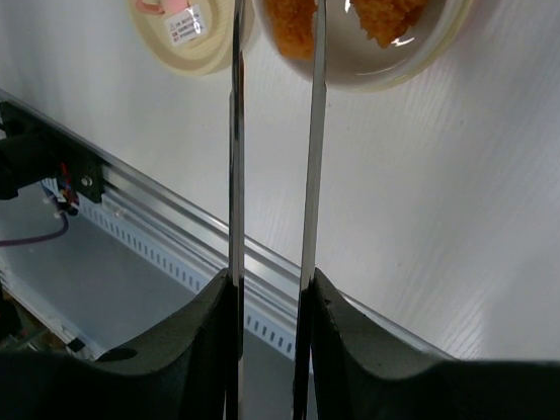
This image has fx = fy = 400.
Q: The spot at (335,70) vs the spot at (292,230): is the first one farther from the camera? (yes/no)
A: No
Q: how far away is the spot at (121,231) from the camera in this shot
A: About 521 millimetres
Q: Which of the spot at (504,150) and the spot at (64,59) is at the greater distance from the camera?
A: The spot at (64,59)
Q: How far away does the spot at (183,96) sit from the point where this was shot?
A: About 355 millimetres
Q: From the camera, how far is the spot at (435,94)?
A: About 240 millimetres
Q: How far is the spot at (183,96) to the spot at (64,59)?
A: About 175 millimetres
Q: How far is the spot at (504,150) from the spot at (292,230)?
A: About 181 millimetres
